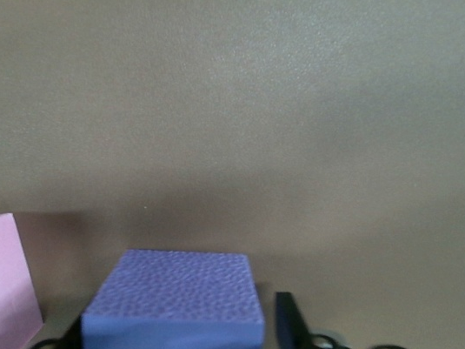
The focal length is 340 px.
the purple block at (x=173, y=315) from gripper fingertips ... 5.5 cm
